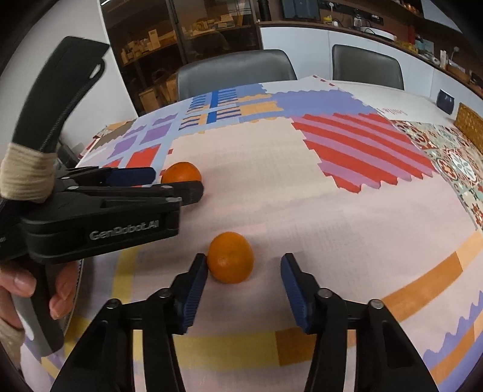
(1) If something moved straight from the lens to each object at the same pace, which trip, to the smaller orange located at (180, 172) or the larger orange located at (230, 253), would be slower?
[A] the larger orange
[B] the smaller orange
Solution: B
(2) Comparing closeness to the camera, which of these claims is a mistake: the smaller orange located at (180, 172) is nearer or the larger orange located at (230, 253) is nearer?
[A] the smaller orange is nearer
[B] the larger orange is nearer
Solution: A
